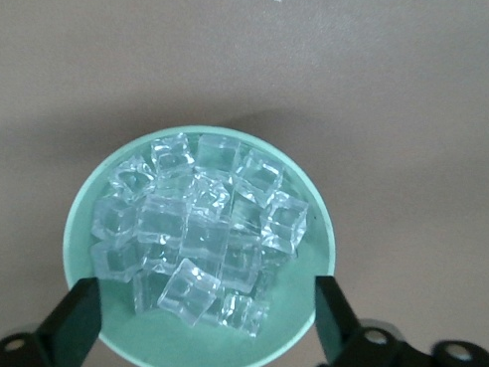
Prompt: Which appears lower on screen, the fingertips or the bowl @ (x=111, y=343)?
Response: In the camera image, the bowl @ (x=111, y=343) appears lower than the fingertips.

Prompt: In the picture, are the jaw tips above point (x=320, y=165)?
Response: No.

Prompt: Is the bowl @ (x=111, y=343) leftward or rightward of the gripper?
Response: Left, I think.

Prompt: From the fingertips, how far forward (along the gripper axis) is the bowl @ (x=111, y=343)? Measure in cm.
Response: Roughly 2.7cm ahead of the tips.

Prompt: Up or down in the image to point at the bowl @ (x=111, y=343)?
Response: Camera frame says down.

